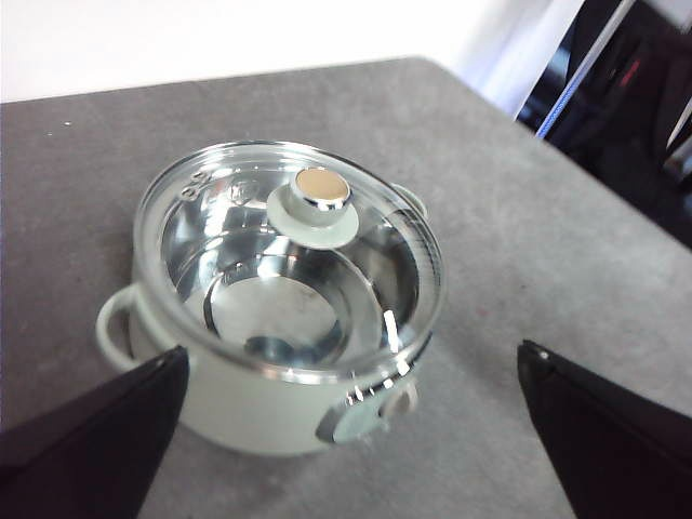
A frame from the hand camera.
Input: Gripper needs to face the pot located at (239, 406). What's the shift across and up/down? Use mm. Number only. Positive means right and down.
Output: [-76, +135]
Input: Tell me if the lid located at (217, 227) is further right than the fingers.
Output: No
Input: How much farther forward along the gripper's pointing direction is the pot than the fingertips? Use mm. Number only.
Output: 159
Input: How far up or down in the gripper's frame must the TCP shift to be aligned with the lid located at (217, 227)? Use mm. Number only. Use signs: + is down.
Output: +51
